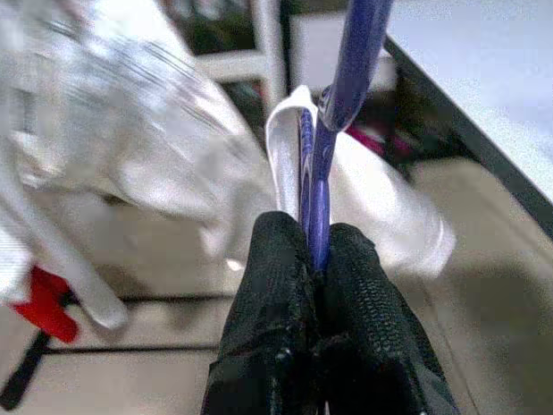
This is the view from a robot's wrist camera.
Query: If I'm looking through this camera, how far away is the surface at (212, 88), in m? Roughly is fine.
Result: Around 0.38 m.
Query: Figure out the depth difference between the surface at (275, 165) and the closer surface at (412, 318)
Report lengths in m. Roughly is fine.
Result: Around 0.08 m.
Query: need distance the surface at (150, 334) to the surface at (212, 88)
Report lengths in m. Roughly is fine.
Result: Around 0.72 m.
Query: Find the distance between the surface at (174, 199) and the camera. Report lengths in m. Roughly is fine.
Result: Around 0.47 m.
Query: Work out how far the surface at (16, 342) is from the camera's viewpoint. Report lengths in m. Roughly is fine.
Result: Around 0.91 m.
